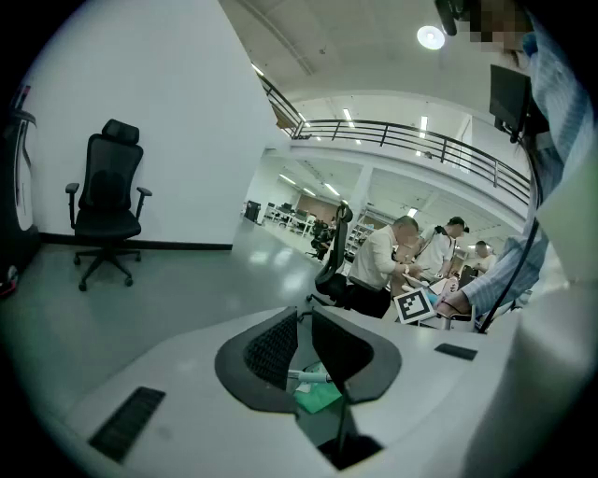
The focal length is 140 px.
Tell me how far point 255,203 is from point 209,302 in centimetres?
444.0

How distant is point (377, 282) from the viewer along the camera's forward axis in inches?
41.86

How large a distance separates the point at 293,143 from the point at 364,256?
4177mm

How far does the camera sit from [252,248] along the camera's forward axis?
8.668 feet

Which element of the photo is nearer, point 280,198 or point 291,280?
point 291,280

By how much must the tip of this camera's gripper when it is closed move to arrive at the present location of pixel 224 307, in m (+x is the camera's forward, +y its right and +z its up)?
(0.942, -0.673, -0.548)

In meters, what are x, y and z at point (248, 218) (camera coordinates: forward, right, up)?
(5.086, -2.032, 0.720)

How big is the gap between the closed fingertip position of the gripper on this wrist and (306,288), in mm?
1990

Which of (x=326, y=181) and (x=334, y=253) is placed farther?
(x=326, y=181)

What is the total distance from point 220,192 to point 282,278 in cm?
145.4

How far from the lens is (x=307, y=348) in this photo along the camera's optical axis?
3.155ft

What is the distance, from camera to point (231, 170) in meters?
1.606

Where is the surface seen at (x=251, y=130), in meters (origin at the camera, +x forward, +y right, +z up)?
(1.529, -0.660, 1.420)

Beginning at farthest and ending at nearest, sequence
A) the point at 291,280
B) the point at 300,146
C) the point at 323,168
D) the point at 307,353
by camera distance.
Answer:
the point at 323,168
the point at 300,146
the point at 291,280
the point at 307,353

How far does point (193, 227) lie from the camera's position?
5.016 ft

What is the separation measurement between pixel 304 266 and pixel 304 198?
3.780 meters

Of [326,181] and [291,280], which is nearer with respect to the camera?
[291,280]

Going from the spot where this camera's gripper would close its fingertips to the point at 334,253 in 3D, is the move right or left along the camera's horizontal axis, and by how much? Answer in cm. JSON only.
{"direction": "right", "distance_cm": 27.2}

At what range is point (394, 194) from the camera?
369.4 centimetres

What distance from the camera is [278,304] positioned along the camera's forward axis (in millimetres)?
1398

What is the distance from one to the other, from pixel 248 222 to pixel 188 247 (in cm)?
314.4

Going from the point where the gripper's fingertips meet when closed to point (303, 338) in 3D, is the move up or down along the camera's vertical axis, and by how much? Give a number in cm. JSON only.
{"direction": "down", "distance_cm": 81.2}

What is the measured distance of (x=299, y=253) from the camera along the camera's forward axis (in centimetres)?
358.3

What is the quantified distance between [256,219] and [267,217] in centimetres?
60.8

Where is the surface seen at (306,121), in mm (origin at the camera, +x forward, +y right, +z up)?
(3655, 123, 3625)

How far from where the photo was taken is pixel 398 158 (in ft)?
8.007

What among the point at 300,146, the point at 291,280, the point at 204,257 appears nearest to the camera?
the point at 204,257
